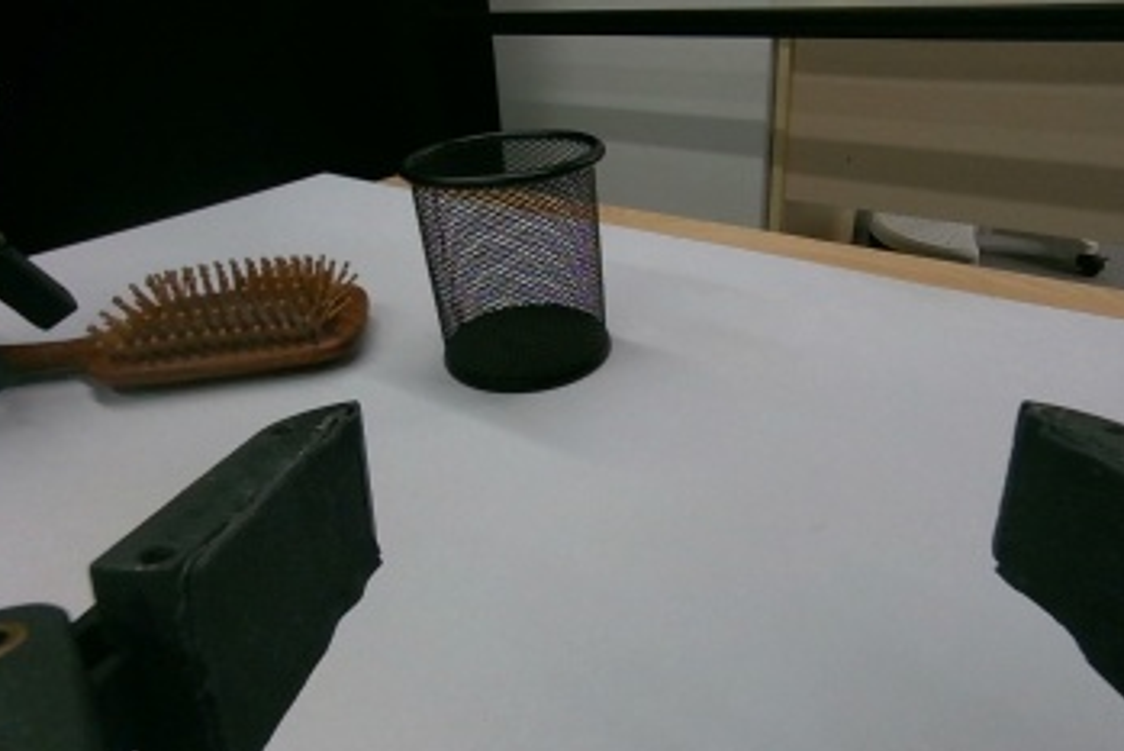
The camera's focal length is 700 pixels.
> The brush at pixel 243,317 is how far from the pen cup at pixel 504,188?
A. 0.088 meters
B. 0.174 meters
B
